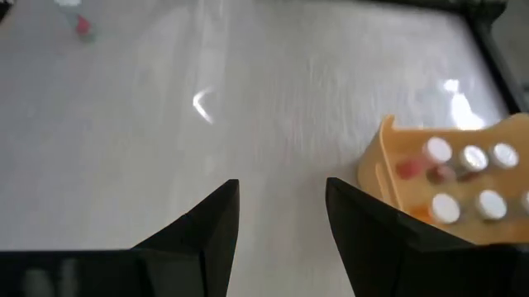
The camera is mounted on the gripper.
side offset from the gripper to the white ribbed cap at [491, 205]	Right by 20.0 cm.
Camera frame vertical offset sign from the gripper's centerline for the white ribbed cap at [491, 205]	Down.
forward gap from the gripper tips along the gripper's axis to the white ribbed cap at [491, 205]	11.6 cm.
